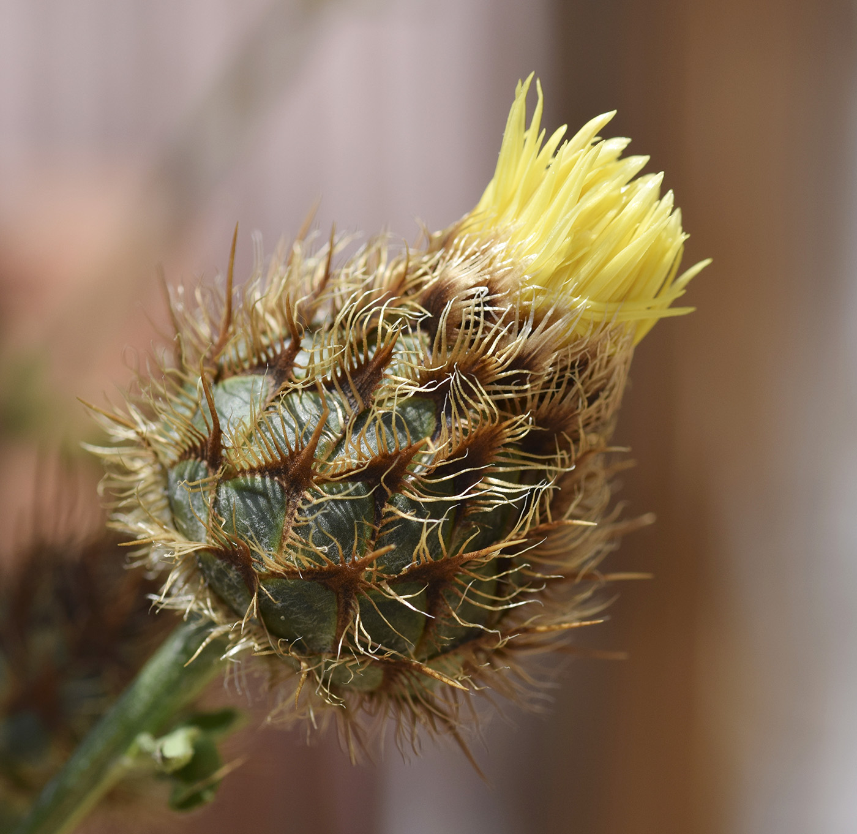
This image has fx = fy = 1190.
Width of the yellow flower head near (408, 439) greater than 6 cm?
No
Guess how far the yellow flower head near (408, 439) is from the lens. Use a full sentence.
In camera coordinates, the yellow flower head near (408, 439) has a depth of 5.9 cm.
